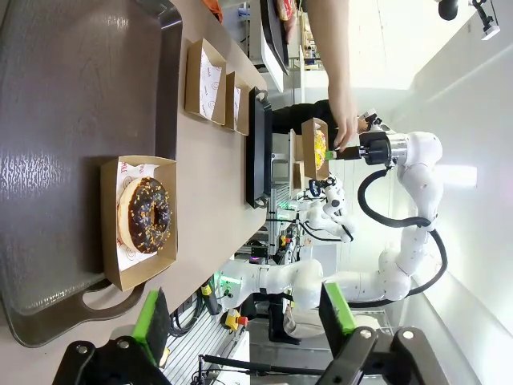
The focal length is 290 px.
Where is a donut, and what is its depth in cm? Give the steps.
Location: (143, 208)
Opposite edges: (144, 177), (144, 253)
Size in the image = 253 - 177 = 76 px
True size: about 8.9 cm
Depth = focal length * true size / size in the image = 290 * 8.9 / 76 = 34.0 cm
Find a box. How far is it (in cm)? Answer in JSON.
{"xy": [143, 274], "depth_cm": 32.8}
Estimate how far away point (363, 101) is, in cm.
441.7
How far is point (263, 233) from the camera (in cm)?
275.1
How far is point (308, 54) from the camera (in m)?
4.232
